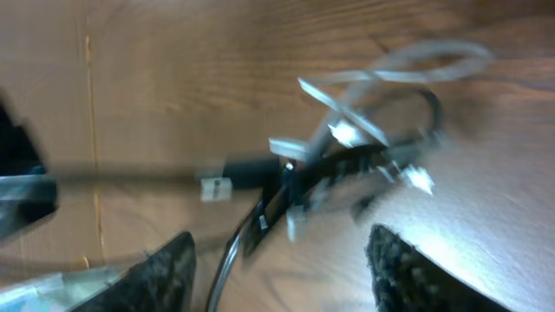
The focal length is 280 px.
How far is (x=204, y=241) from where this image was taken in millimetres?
461

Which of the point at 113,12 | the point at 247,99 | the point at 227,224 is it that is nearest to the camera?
the point at 247,99

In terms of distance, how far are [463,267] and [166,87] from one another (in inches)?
19.30

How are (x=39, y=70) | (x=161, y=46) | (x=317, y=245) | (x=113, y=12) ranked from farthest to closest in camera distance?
(x=39, y=70) → (x=113, y=12) → (x=161, y=46) → (x=317, y=245)

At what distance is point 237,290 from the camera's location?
410mm

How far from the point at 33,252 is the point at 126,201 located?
32.3 cm

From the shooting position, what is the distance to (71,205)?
0.806m

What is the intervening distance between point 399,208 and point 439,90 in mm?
101

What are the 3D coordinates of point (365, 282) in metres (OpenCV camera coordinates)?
(0.087, 0.122, 0.268)

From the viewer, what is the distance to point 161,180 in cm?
54.8

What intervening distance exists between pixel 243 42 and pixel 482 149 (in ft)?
0.926

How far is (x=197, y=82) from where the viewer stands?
0.436 m

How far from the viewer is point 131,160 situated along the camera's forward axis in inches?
25.63

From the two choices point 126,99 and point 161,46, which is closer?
point 161,46

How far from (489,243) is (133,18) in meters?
0.679

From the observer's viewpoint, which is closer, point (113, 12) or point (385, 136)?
point (385, 136)

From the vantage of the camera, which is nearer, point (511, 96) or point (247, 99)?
point (511, 96)

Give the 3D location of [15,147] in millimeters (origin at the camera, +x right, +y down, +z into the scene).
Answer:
(-128, -3, 137)

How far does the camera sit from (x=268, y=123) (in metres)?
0.338

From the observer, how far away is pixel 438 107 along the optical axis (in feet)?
0.701

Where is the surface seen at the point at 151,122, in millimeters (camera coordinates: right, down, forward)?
(-247, -64, 560)

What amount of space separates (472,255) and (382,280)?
0.560 feet

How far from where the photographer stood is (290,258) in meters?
0.332
